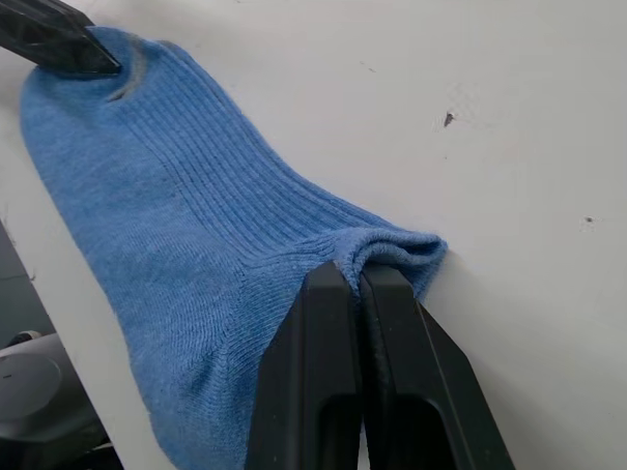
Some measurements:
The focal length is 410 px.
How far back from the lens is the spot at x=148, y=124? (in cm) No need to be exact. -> 18 cm from the camera.
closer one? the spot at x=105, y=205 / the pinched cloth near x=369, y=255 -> It's the pinched cloth near x=369, y=255.
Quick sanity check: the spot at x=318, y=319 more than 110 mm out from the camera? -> No.
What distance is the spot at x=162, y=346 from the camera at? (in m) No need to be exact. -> Approximately 0.12 m.
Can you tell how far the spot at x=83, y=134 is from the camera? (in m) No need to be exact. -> I'd estimate 0.18 m.
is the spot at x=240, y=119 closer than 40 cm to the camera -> Yes.
